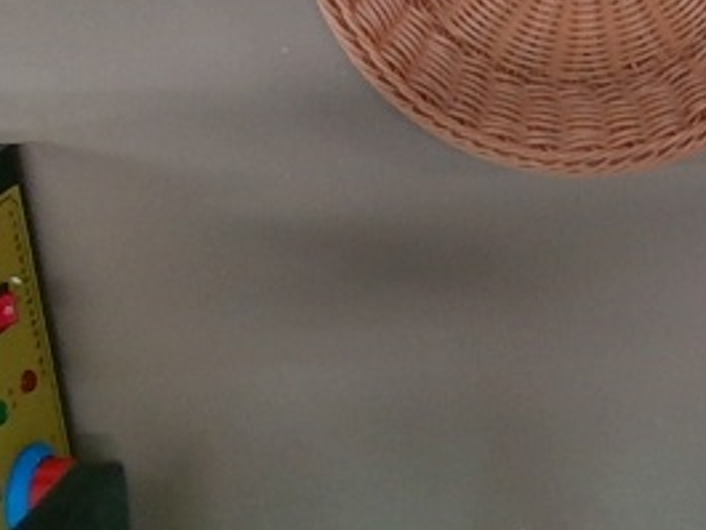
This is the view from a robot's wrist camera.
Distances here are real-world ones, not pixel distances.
what is distance between the point at (51, 222) and the point at (635, 280)
Tell me briefly.
Answer:
approx 364 mm
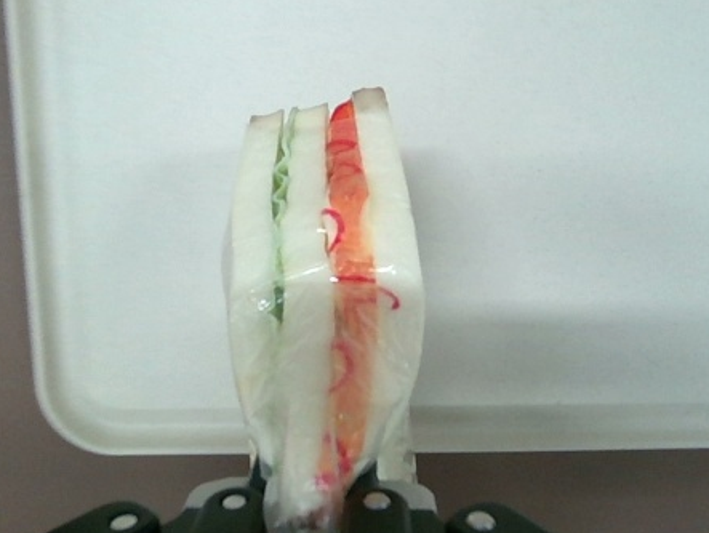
what is distance between the point at (535, 122) and the point at (444, 360)
Tell me briefly.
Answer:
approx 115 mm
